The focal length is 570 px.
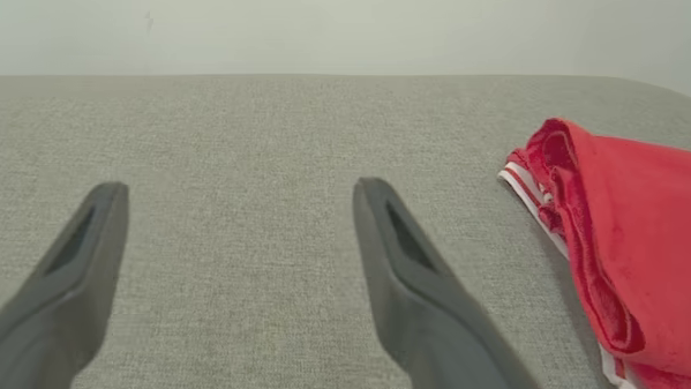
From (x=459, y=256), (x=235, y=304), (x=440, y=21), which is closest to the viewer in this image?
(x=235, y=304)

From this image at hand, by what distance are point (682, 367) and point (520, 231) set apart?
0.331 feet

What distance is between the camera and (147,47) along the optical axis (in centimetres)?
60.1

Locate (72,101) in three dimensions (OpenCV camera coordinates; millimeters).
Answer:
(-204, -71, 397)

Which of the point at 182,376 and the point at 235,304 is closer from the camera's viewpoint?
the point at 182,376

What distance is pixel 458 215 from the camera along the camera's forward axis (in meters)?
0.306

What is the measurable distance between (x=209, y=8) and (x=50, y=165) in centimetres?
33.0

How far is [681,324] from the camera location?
220mm

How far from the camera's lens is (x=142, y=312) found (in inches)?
9.12

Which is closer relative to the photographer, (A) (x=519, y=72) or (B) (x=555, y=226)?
(B) (x=555, y=226)

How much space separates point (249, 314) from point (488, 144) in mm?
205

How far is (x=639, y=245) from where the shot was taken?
24.8 centimetres

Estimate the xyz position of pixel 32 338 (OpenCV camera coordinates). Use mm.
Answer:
(-41, 19, 70)

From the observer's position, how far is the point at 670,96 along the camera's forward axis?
1.658 ft

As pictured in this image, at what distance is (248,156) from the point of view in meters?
0.337

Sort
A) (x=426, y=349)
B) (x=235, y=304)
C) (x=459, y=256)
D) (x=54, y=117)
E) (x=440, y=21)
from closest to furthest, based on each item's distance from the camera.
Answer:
(x=426, y=349), (x=235, y=304), (x=459, y=256), (x=54, y=117), (x=440, y=21)

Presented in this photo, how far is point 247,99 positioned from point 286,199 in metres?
0.136

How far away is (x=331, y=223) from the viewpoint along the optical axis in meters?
0.290

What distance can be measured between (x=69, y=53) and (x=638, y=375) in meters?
0.605

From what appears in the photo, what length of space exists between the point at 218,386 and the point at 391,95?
28.3 cm

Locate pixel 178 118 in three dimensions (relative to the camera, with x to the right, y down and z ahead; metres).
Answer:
(-0.114, -0.053, 0.373)

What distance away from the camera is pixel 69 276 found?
3.13 inches
